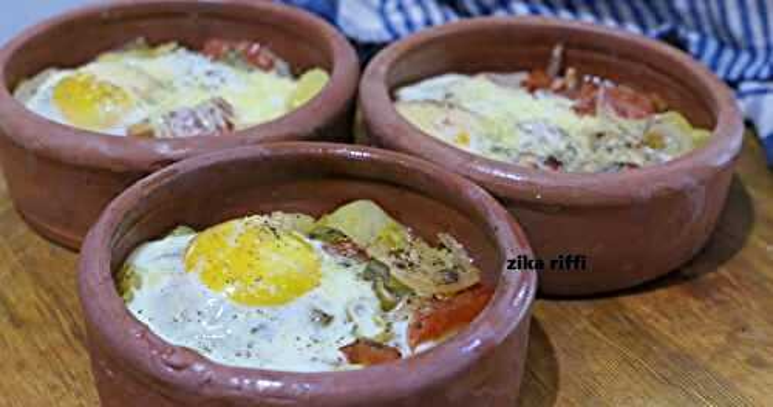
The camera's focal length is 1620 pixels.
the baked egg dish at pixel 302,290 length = 116 millimeters.
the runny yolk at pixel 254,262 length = 42 millimeters.
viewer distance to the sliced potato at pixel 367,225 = 541 millimeters.
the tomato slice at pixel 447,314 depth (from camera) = 497 millimeters.
